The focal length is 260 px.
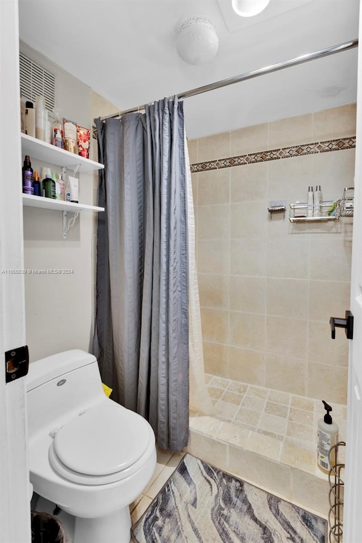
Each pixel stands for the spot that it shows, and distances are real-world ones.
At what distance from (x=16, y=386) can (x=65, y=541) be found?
80 cm

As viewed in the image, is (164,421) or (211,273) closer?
(164,421)

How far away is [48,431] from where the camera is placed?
121cm

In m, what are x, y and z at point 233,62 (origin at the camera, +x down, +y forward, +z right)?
(-1.12, 1.40, 0.28)

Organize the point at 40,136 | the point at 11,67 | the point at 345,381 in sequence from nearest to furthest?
the point at 11,67 → the point at 40,136 → the point at 345,381

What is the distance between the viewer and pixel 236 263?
2184mm

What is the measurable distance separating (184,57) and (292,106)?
909 millimetres

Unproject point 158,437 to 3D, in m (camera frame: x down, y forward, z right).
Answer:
(0.98, 1.54, -0.14)

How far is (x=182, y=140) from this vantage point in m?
1.47

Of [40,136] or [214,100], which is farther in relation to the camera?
[214,100]

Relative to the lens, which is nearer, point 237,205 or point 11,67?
point 11,67

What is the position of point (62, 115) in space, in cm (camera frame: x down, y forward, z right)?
(-89, 149, -68)

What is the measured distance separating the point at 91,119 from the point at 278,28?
44.5 inches

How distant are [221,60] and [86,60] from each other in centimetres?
72

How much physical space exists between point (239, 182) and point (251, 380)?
5.41 feet

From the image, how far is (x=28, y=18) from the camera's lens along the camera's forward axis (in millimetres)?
1152

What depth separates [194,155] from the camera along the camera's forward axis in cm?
231

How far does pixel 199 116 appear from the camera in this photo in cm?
193

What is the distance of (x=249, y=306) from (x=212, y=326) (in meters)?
0.38

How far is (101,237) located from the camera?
1.73 metres

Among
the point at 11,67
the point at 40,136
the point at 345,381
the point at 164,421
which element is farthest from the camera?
the point at 345,381

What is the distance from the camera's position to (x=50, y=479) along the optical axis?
0.96 metres

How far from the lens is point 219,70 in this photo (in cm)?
146
